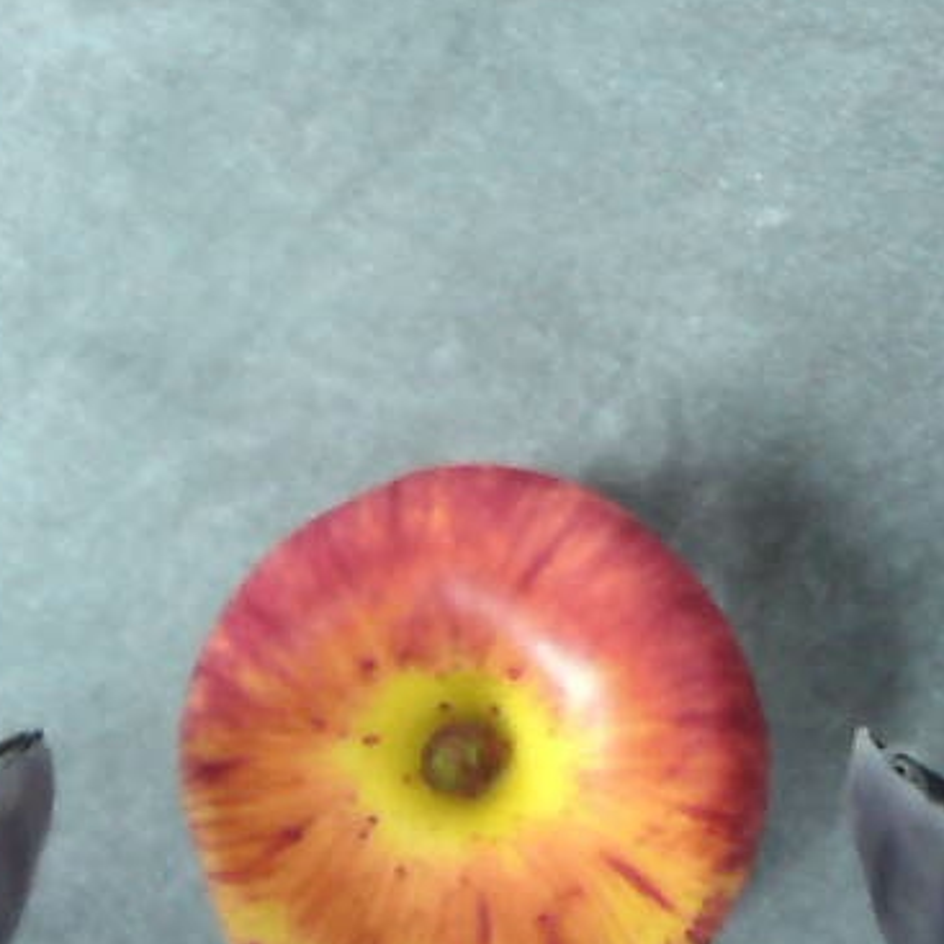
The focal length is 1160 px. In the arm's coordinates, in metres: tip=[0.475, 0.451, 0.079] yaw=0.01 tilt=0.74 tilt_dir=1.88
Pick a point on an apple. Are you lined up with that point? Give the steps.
Apple: pixel (474, 747)
Going straight down, the gripper lands at: (474, 763)
Error right in the image ≈ 0.004 m
Error up in the image ≈ -0.001 m
Image right, in the arm's axes = (cos(yaw), sin(yaw)) = (cos(0.01), sin(0.01)) = (1.000, 0.010)
Image up, in the arm's axes = (-sin(yaw), cos(yaw)) = (-0.010, 1.000)
Move = error right * image right + error up * image up = 0.004 * (1.000, 0.010) + (-0.001) * (-0.010, 1.000) = (0.004, -0.001) m
Target = tip + move = (0.475, 0.451) + (0.004, -0.001) = (0.479, 0.450) m
Distance to move = sqrt(0.004^2 + (-0.001)^2) = 0.004 m
Lined up (within 0.02 m)? 0.004 < 0.02, so yes
